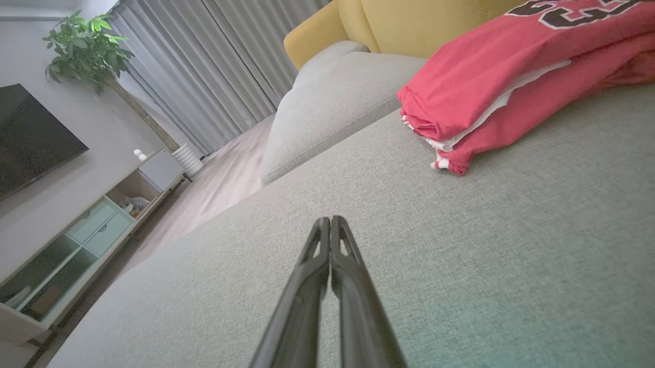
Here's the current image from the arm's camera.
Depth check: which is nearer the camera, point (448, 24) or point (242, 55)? Point (448, 24).
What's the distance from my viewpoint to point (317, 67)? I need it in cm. 168.2 centimetres.
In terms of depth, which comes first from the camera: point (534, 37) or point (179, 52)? Point (534, 37).
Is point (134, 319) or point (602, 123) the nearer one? Point (602, 123).
